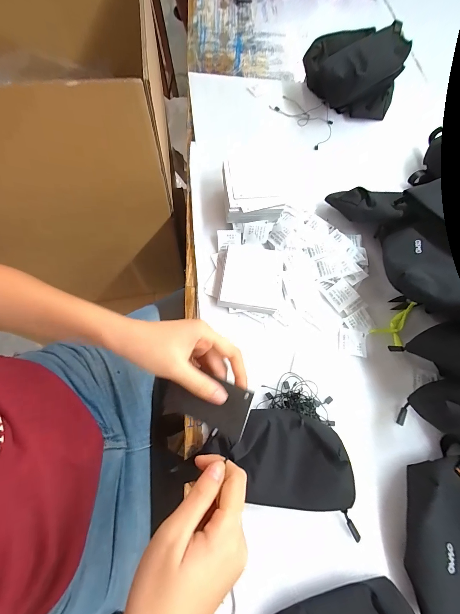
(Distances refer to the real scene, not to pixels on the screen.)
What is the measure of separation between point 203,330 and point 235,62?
804mm

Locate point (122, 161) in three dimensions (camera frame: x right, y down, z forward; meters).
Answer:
(-0.158, -0.214, 0.392)

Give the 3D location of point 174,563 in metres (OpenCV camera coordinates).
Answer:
(-0.036, 0.169, 0.175)

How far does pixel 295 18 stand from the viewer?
2.852 ft

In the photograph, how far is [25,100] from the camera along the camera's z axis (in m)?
0.285

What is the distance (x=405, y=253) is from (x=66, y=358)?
526 millimetres

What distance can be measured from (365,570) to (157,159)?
588mm

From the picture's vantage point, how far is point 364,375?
39.3 centimetres

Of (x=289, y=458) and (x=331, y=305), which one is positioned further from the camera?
(x=331, y=305)

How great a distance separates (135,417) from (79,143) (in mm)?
388

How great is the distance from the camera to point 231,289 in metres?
0.406

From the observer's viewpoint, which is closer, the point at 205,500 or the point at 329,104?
the point at 205,500

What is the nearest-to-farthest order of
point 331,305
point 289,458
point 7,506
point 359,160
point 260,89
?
point 7,506, point 289,458, point 331,305, point 359,160, point 260,89

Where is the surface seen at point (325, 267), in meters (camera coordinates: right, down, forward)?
(0.158, -0.065, 0.443)

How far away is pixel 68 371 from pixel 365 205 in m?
0.528

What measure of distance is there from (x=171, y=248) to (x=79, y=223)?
206 millimetres

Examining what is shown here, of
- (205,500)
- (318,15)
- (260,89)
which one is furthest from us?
(318,15)

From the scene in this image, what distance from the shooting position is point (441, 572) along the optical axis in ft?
0.938

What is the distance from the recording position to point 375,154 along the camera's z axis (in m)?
0.598

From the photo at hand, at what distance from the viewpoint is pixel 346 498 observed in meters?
0.311

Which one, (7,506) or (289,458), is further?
(289,458)

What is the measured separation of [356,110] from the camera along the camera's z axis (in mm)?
620

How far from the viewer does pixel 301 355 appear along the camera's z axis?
1.294 ft
